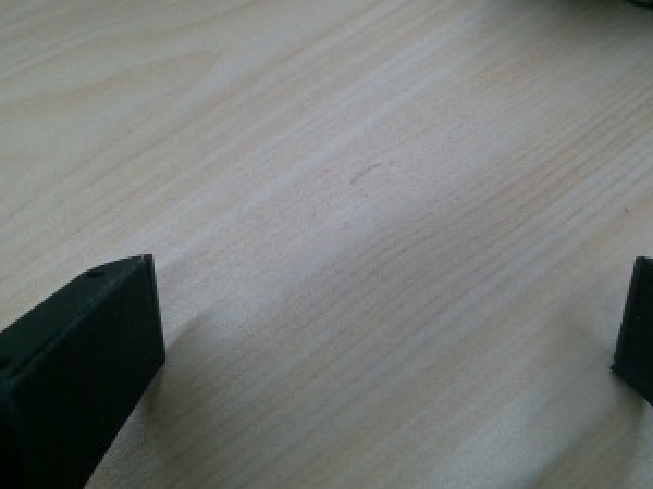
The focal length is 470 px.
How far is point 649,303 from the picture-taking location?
74 mm

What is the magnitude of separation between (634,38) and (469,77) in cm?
5.3

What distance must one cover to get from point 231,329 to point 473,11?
11.8 cm

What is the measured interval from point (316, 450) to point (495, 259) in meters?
0.06

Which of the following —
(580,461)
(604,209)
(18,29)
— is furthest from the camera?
(18,29)

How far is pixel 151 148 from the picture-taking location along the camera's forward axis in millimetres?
125

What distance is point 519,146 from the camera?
120 mm

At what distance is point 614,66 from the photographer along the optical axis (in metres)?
0.13

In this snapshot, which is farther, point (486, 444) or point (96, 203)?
point (96, 203)

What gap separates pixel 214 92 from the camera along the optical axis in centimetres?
13.2

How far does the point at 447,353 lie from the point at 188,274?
0.196 feet

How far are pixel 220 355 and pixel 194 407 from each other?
11 mm

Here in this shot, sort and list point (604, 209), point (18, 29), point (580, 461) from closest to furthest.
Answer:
point (580, 461)
point (604, 209)
point (18, 29)

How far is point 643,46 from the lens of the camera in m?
0.13

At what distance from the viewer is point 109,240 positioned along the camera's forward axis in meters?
0.11

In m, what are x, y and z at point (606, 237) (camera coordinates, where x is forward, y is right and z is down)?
(0.108, 0.066, -0.002)

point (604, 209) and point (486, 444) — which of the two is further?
point (604, 209)

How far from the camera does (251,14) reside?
14.6 centimetres

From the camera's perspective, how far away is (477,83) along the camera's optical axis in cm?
13.0

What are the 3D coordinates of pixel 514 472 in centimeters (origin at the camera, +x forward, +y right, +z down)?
(8.7, 3.6, 4.4)

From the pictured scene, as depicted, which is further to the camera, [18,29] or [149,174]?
[18,29]

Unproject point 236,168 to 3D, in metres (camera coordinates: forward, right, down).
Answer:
(0.121, -0.023, -0.019)

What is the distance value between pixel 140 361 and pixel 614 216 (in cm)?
10.8
